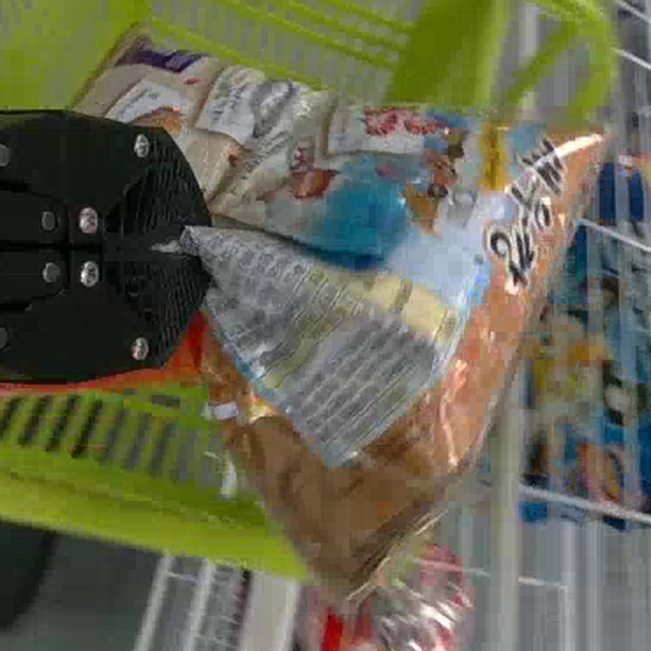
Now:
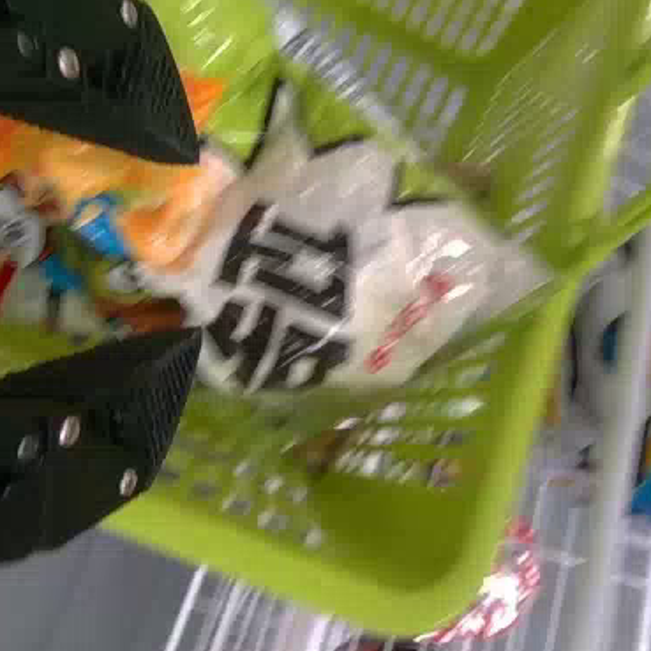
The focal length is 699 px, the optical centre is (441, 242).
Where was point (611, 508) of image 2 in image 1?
[498, 476]
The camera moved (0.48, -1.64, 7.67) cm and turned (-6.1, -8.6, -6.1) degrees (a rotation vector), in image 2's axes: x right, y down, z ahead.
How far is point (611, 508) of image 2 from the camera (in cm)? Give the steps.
Match in image 1: (498, 476)
Lens distortion: small
Corrected for the turn = (498, 476) rotated by (6.1, 8.6, 6.1) degrees = (581, 410)
Parallax in y = 410 - 508 = -98 px
Pixels from centre = 410 - 242 = 168 px
Depth = (focal length * move down - pixels from centre * move ahead) / parallax = (699 * (-1.64) - 168 * 7.67) / (-98) = (-1146.36 - 1288.56) / (-98) = -2434.92 / (-98) = 24.8 cm
